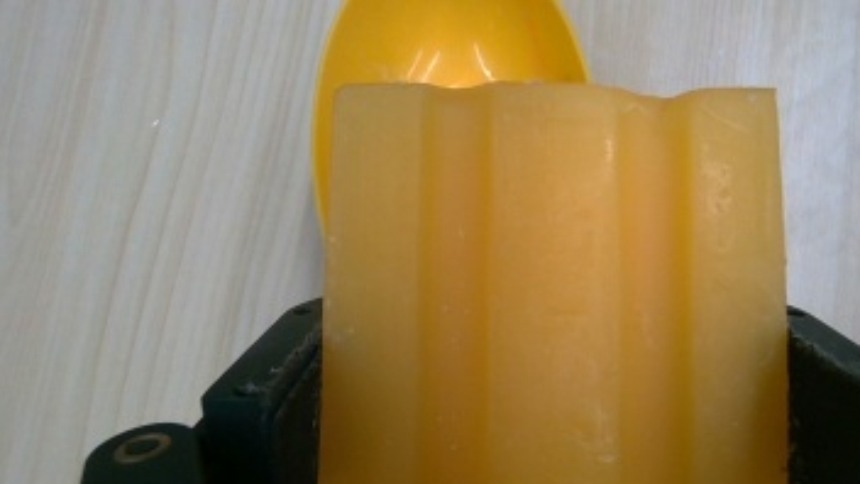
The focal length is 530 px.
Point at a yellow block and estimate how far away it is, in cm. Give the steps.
Pixel: (555, 443)
Opposite edges: (326, 334), (785, 334)
Span in pixels = 785 − 326 = 459 px
True span ≈ 6.5 cm
Distance from the camera = focal length × true span / span in pixels = 530 × 6.5 / 459 = 7.5 cm
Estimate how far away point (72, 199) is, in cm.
21.1
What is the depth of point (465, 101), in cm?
7.5
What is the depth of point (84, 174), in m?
0.21
